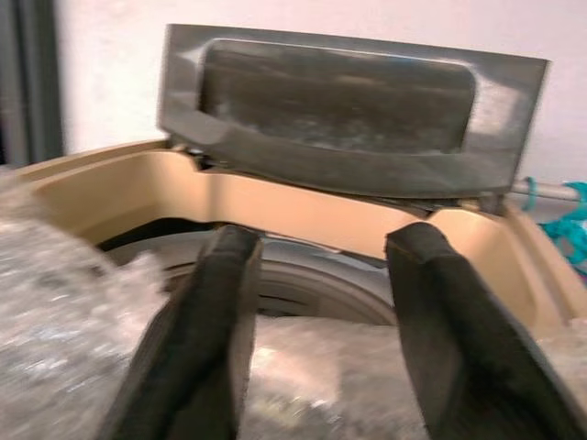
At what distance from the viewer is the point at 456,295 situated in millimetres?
66

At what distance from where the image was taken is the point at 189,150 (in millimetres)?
502

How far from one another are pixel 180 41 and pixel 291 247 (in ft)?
1.008

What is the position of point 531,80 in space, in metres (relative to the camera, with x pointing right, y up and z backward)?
(0.229, 0.129, -0.359)

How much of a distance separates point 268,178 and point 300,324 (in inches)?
13.17

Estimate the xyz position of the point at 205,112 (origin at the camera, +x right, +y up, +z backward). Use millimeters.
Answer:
(-115, 133, -486)

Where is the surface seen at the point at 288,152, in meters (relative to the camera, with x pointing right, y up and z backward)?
(-0.007, 0.075, -0.451)

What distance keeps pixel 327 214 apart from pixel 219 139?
0.547 feet

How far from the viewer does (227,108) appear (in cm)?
47.6

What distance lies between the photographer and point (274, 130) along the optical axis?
458 mm

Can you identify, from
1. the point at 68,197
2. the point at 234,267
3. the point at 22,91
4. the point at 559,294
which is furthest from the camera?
the point at 22,91

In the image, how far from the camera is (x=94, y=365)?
146 mm

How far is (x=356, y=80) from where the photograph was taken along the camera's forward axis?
420 mm

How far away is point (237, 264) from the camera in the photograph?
73mm

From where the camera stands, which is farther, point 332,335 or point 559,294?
point 559,294

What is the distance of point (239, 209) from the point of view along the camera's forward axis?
0.493m

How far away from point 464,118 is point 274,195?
0.759 ft

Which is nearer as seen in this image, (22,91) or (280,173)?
(280,173)

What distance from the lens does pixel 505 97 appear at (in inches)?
14.50

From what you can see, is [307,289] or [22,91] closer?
[307,289]

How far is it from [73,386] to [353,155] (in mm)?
347

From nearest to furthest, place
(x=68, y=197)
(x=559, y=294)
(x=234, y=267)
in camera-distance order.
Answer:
(x=234, y=267)
(x=559, y=294)
(x=68, y=197)

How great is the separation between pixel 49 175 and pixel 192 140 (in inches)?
7.06
